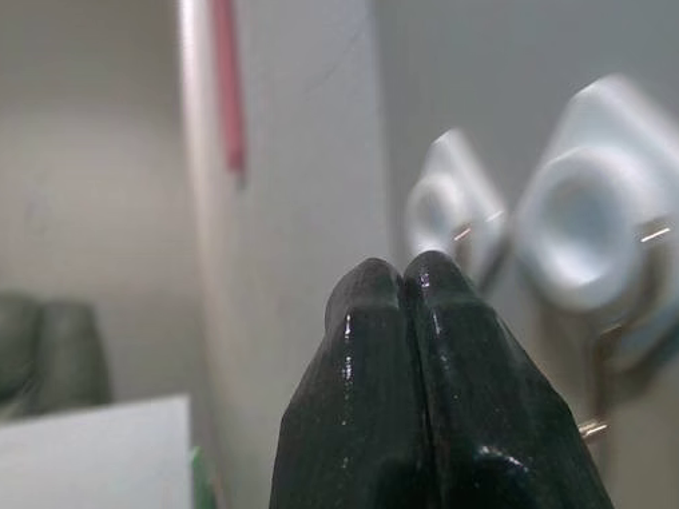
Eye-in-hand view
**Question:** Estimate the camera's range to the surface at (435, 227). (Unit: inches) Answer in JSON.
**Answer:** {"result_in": 6.1}

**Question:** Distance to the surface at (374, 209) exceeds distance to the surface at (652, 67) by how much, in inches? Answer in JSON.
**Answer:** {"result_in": 5.1}

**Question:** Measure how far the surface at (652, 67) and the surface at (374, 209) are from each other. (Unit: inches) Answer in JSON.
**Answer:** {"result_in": 5.4}

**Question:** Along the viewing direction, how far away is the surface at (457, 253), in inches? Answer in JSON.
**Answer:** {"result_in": 5.6}

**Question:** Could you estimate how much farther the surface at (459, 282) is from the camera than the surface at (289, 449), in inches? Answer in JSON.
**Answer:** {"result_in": 1.1}

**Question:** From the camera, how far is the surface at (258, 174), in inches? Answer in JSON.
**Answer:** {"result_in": 19.5}

